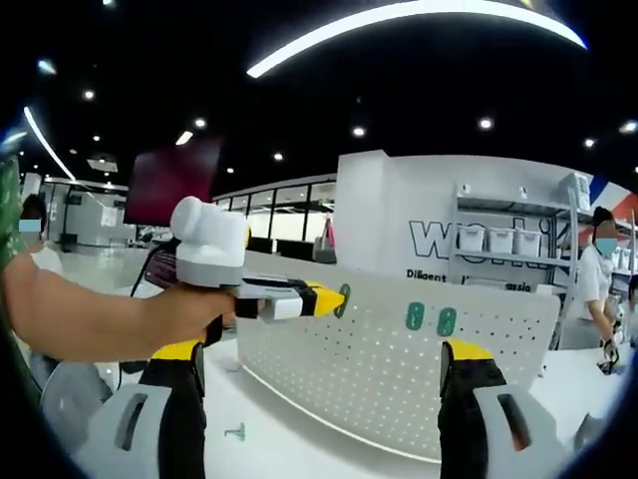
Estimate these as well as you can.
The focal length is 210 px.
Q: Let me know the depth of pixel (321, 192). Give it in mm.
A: about 4034 mm
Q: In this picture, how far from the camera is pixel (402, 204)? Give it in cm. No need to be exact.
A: about 267 cm
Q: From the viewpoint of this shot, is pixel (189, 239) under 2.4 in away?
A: no
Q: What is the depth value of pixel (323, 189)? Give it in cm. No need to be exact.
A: about 401 cm
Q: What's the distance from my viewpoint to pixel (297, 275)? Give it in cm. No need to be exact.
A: about 43 cm
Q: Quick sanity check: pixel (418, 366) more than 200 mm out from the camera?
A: yes
